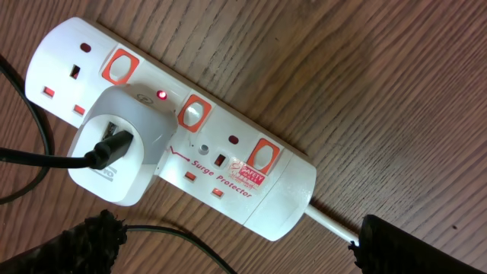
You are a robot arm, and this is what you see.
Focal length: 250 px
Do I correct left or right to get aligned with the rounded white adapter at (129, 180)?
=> The lateral correction needed for the rounded white adapter at (129, 180) is to the left.
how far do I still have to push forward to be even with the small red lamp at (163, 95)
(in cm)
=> The remaining forward travel before the fingers are even with the small red lamp at (163, 95) is 8.2 cm.
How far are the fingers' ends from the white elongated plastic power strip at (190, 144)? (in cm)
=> The white elongated plastic power strip at (190, 144) is located 8.2 cm from the end effector's fingertips.
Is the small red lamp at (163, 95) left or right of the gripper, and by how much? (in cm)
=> For the fingers to line up with the small red lamp at (163, 95), the hand should shift 5.0 cm to the left.
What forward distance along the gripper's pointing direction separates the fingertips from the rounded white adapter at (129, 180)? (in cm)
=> Measured along the approach axis, the fingertips are short of the rounded white adapter at (129, 180) by 4.2 cm.
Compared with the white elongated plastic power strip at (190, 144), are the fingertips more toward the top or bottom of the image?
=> The fingertips are nearer the bottom of the image than the white elongated plastic power strip at (190, 144).
